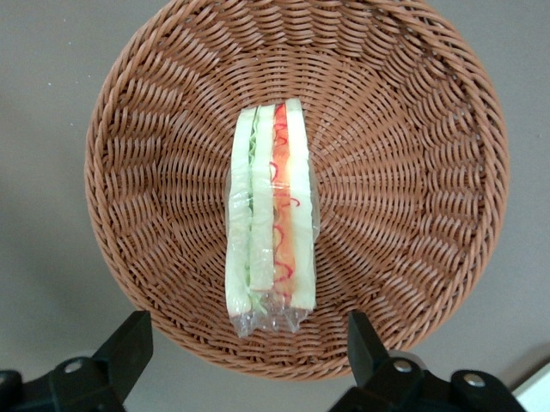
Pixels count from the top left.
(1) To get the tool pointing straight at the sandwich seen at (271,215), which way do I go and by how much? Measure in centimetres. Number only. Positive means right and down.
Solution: 0.9, -4.5
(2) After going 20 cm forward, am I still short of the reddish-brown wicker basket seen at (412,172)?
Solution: no
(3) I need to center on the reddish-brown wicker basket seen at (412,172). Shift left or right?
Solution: right
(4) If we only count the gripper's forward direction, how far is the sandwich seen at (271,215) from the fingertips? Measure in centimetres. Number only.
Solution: 3.3
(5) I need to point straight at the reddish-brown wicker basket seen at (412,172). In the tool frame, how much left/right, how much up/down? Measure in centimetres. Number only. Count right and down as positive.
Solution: 11.9, -6.5
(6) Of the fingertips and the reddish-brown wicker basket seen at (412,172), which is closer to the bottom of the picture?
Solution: the fingertips
